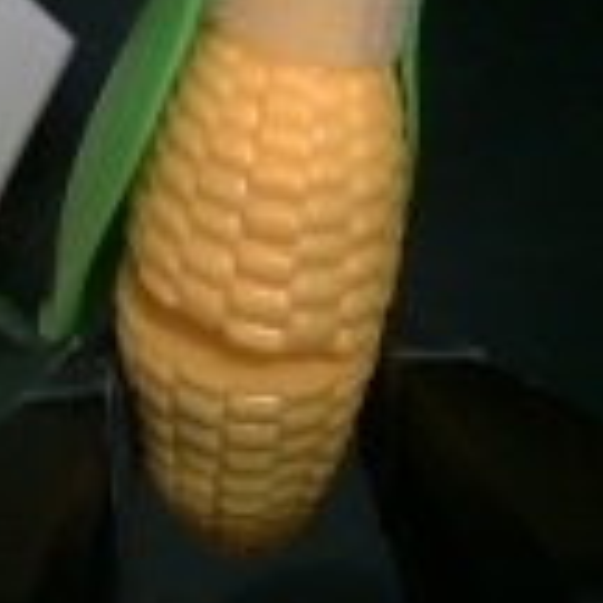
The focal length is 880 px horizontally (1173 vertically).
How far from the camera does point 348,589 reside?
241 mm

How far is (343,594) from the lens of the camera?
0.240 meters

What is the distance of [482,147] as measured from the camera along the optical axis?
0.237 m

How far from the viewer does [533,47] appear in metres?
0.239

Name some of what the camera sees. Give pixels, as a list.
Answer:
- corn (265, 220)

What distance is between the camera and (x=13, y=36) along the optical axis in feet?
0.570

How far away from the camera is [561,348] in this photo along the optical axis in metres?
0.251

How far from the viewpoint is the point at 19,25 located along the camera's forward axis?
0.572 ft
